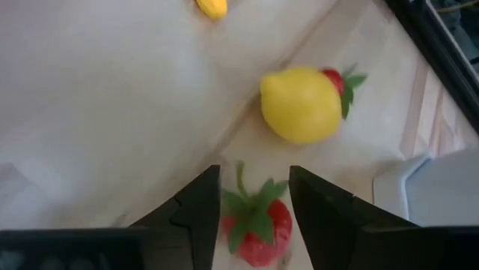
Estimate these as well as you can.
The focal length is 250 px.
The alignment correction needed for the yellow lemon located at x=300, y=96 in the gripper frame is 23 millimeters to the right and 28 millimeters up.
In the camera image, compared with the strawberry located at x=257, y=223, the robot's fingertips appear higher.
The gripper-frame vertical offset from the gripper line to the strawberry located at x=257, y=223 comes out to 26 millimeters down.
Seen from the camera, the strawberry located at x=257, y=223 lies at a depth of 118 millimeters.
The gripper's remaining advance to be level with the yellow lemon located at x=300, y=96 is 35 millimeters.
